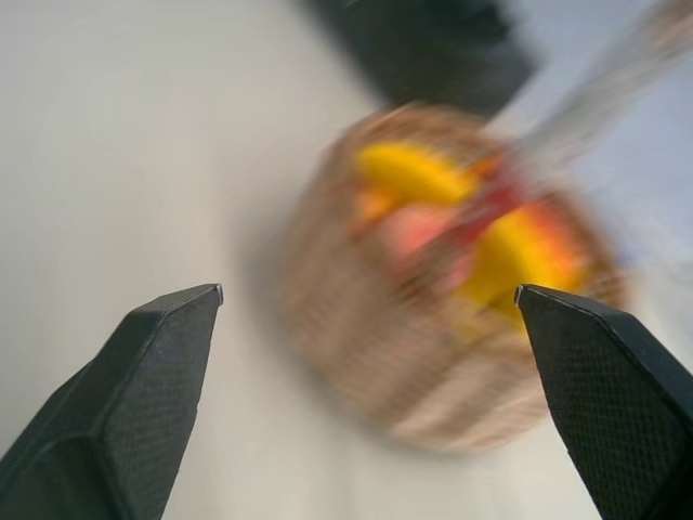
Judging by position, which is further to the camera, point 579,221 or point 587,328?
point 579,221

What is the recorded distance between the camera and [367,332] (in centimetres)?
20.2

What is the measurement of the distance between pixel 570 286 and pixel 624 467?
0.683 ft

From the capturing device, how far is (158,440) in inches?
2.71

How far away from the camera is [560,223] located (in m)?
0.274

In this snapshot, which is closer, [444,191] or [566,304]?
[566,304]

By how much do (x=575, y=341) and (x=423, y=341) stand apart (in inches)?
4.17

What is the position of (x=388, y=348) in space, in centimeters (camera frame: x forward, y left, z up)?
(19.7, -2.2, -4.1)

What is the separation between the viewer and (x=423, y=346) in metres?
0.185

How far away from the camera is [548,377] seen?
9.0 centimetres

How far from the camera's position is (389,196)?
0.793 feet

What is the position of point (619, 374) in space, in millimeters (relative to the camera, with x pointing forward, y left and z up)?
(67, -44, -18)

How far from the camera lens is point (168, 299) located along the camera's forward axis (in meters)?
0.086

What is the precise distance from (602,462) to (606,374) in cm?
1.5

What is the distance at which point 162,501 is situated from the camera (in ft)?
0.232

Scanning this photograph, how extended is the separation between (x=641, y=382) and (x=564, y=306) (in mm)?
23

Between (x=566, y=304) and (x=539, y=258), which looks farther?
(x=539, y=258)
